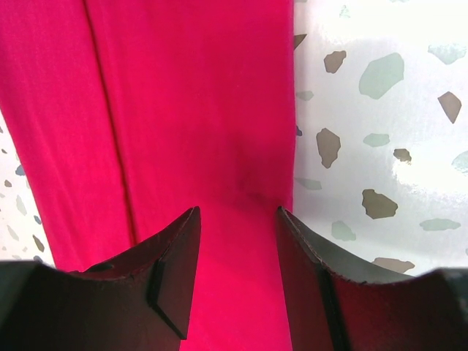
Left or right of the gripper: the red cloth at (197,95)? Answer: Left
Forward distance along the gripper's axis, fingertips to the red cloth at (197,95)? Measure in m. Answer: 0.050 m
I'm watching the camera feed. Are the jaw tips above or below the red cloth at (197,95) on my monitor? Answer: Below
